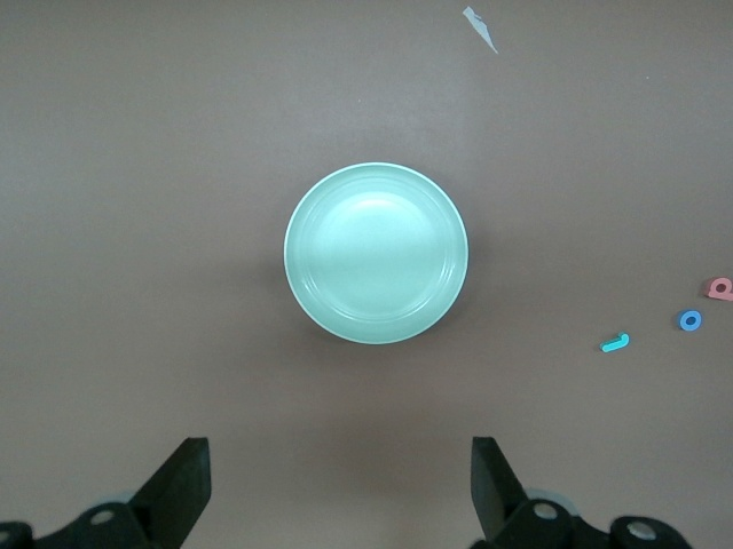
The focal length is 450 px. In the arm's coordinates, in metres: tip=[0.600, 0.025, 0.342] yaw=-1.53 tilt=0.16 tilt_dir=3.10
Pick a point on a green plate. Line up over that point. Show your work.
Green plate: pixel (378, 243)
Going straight down, the gripper lands at: (364, 261)
Error right in the image ≈ 0.016 m
Error up in the image ≈ 0.020 m
Image right, in the arm's axes = (cos(yaw), sin(yaw)) = (cos(-1.53), sin(-1.53)) = (0.041, -0.999)
Image up, in the arm's axes = (-sin(yaw), cos(yaw)) = (0.999, 0.041)
Move = error right × image right + error up × image up = 0.016 × (0.041, -0.999) + 0.020 × (0.999, 0.041) = (0.021, -0.015) m
Target = tip + move = (0.600, 0.025) + (0.021, -0.015) = (0.621, 0.010) m
Length of the move = √(0.021² + (-0.015)²) = 0.026 m
Lined up before moving (within 0.02 m)? 0.026 ≥ 0.02, so no
